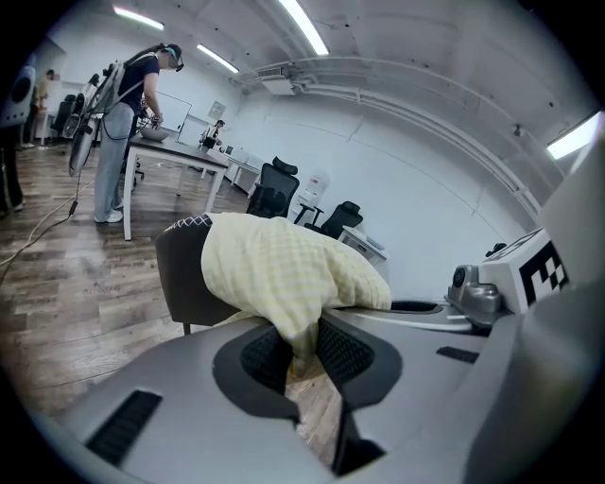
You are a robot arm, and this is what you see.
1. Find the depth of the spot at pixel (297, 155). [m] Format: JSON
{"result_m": 2.69}
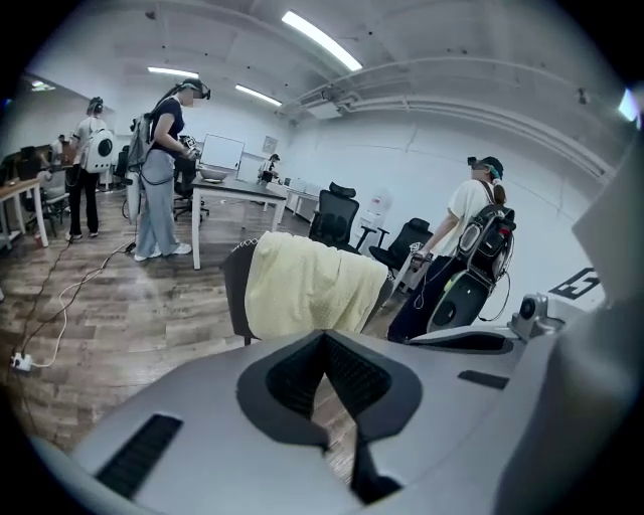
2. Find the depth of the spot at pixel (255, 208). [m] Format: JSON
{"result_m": 3.53}
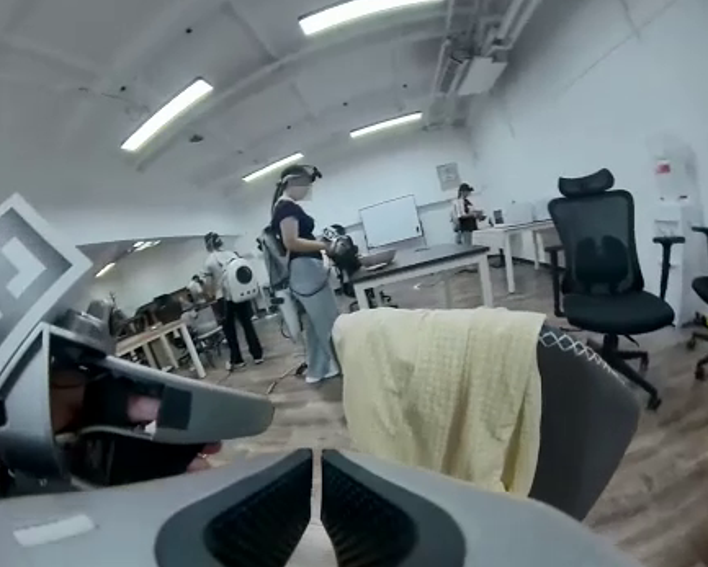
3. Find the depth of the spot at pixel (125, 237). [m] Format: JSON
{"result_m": 2.76}
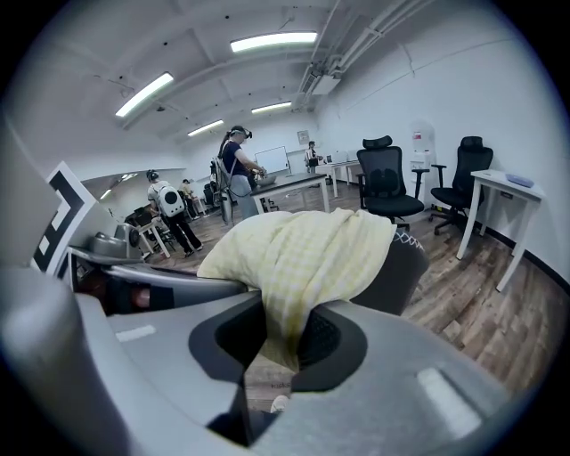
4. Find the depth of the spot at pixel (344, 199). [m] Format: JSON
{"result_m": 2.70}
